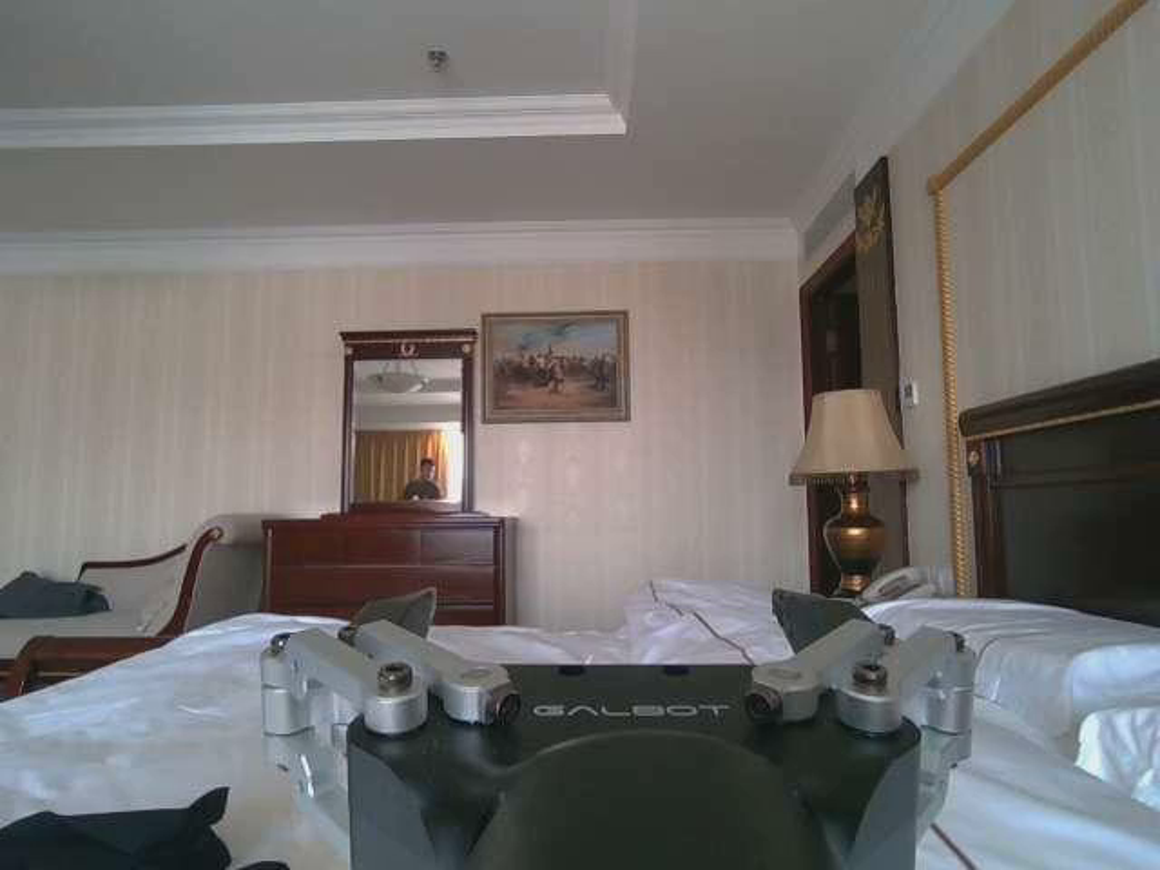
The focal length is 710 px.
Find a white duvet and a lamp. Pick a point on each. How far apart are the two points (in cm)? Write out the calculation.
White duvet: pixel (154, 729), depth ~ 93.1 cm
Lamp: pixel (852, 443), depth ~ 230.1 cm
Offset across the image ~ 150.9 cm
Depth offset = 230.1 - 93.1 = 137.0 cm
Total distance = sqrt(offset across the image**2 + depth offset**2) = sqrt(150.9**2 + 137.0**2) = 203.8 cm
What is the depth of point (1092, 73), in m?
1.550
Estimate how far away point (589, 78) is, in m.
2.699
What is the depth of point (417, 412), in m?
3.660
